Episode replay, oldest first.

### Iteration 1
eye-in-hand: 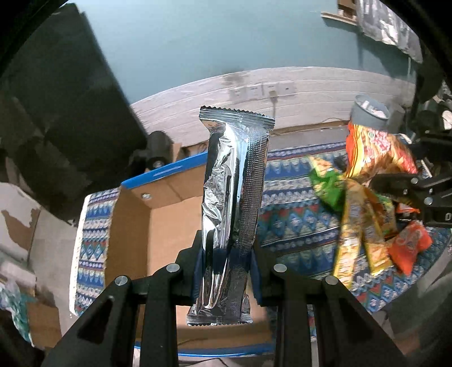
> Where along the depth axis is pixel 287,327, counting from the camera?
1.6 inches
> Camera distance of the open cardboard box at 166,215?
15.1 inches
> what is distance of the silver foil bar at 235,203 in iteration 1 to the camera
3.5 inches

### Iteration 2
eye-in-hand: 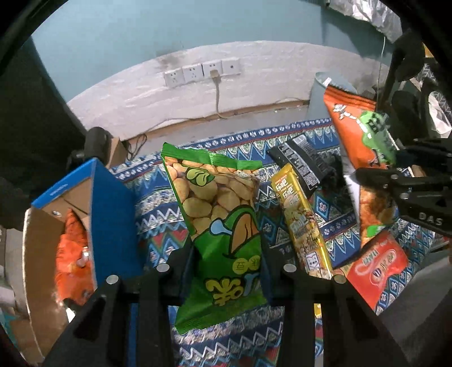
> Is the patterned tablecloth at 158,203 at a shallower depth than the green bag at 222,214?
no
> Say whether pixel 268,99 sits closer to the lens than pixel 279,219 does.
no
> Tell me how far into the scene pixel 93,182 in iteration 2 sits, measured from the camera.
6.6 inches
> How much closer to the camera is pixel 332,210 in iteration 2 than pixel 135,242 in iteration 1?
1.9 inches
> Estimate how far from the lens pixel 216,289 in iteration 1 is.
3.6 inches
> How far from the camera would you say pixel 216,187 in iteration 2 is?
4.1 inches
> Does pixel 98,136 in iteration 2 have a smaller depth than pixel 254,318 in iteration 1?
no
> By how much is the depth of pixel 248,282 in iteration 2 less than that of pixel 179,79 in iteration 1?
22.8 inches
